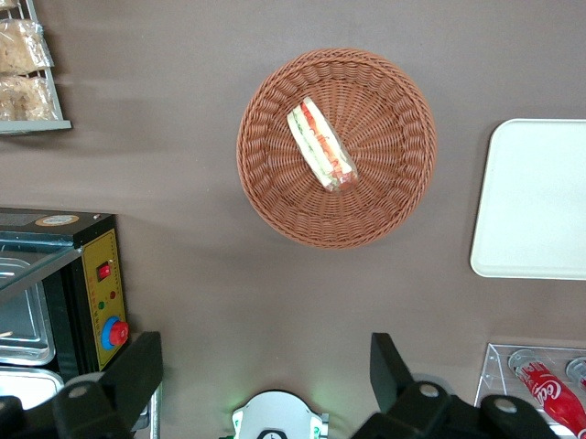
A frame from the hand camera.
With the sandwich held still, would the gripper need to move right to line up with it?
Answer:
Yes
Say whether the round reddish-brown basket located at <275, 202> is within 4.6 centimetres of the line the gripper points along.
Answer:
Yes
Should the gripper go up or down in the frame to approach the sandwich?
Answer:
up
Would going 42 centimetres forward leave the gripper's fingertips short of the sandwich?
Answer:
No
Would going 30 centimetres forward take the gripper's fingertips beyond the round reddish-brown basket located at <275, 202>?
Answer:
No
